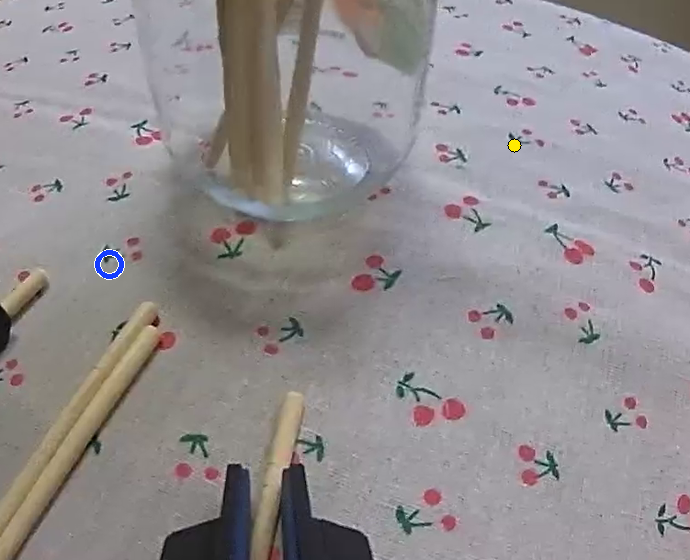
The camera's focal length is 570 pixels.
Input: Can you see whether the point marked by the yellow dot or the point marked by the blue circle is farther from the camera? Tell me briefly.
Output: I think the point marked by the yellow dot.
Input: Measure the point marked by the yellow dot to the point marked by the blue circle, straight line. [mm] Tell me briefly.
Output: It comes to 154 millimetres.
